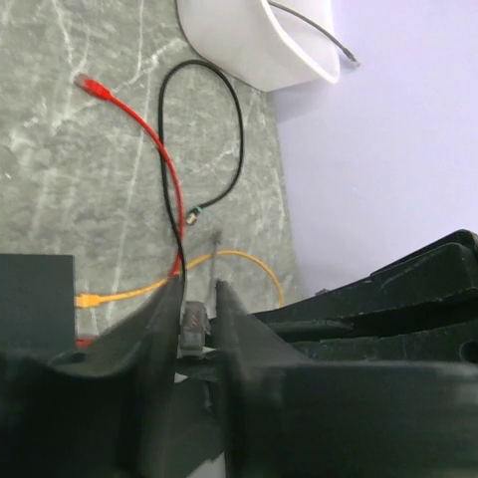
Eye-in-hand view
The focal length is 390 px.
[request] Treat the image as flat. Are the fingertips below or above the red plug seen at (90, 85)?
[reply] below
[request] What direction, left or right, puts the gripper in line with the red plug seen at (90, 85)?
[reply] left
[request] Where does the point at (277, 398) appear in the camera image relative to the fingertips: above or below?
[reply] below
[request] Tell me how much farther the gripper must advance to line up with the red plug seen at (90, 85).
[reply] 31.7 cm
